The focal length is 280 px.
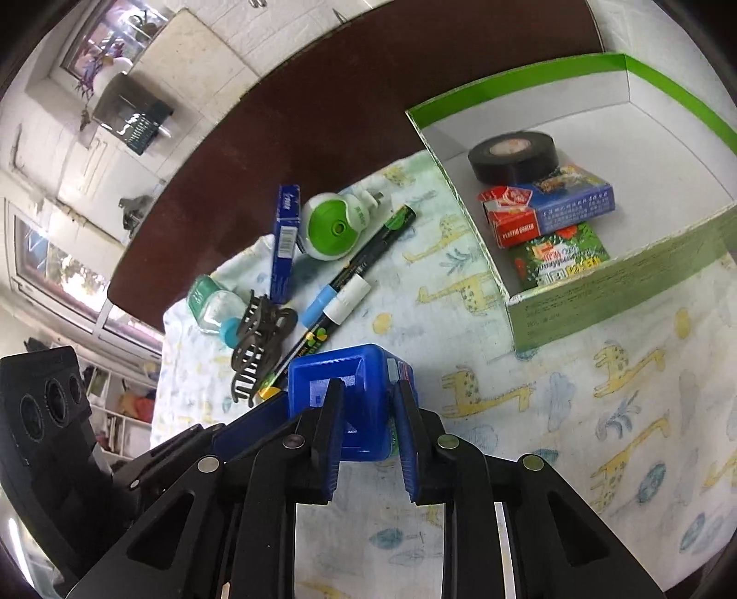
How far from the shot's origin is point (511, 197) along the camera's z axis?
0.508ft

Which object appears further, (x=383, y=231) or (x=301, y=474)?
(x=383, y=231)

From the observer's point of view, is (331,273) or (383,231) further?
(331,273)

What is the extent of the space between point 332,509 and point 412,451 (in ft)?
0.42

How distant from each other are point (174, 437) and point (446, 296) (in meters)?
0.19

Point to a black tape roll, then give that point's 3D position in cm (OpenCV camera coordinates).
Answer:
(516, 155), at (10.7, -11.4, 15.8)

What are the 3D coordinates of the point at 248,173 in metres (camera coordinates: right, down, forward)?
(-0.121, -0.146, 0.247)

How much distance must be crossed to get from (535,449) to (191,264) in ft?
1.42

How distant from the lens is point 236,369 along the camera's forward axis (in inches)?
9.18

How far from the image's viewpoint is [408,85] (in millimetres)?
183

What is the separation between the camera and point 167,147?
57.2cm

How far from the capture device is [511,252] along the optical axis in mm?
151

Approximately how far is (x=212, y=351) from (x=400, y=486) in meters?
0.30

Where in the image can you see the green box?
[622,277]

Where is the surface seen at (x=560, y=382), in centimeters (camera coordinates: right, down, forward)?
(10.4, 3.6, 12.4)

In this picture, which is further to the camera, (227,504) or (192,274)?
(192,274)

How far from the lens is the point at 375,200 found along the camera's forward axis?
0.25 meters

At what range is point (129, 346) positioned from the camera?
1.59m

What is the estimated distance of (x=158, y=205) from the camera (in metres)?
0.25
